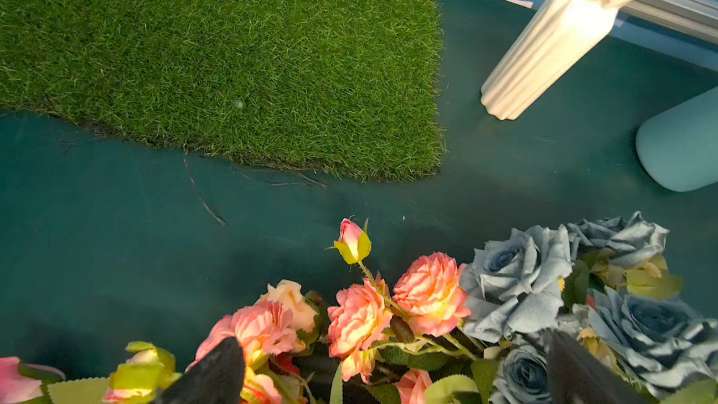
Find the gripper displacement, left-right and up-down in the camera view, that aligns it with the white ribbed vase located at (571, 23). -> Centering the claw on the white ribbed vase located at (571, 23) means moving it 14.1 cm right and 7.2 cm up.
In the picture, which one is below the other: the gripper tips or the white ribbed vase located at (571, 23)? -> In the picture, the gripper tips are below the white ribbed vase located at (571, 23).
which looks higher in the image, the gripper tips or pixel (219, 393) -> In the image, the gripper tips appear higher than pixel (219, 393).
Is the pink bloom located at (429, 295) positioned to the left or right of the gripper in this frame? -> Horizontally, the pink bloom located at (429, 295) is offset from the gripper to the right.
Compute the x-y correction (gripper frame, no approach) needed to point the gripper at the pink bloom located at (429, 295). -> The alignment correction needed for the pink bloom located at (429, 295) in the tool frame is 2.7 cm right and 10.6 cm down.
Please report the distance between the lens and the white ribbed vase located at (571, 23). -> From the viewpoint of this photo, the white ribbed vase located at (571, 23) is 24.2 cm away.
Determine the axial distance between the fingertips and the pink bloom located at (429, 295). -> For the fingertips to be even with the pink bloom located at (429, 295), the arm must advance 10.9 cm.
